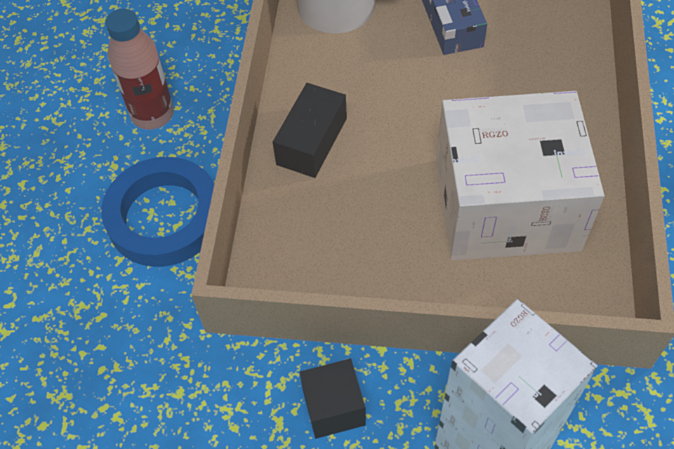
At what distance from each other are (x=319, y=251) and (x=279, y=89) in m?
0.21

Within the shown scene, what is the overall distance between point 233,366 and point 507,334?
293 millimetres

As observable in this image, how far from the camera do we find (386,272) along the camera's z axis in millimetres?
835

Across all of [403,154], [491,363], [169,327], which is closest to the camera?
[491,363]

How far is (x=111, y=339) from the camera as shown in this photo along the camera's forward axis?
0.81 m

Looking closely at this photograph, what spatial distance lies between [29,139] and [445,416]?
54.0 centimetres

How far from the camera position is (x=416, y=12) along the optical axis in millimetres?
1010

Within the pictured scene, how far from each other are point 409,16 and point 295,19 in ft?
0.43

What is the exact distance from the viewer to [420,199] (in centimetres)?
87.7

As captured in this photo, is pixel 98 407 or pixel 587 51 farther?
pixel 587 51

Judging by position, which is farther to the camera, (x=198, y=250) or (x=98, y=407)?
(x=198, y=250)

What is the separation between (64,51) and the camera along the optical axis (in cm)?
99.9

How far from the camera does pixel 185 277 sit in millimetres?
843

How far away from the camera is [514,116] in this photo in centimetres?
80.5

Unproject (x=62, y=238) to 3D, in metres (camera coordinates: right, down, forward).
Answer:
(-0.270, 0.014, 0.870)

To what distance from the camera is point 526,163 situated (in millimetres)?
777

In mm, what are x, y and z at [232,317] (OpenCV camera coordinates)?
(-92, 82, 778)
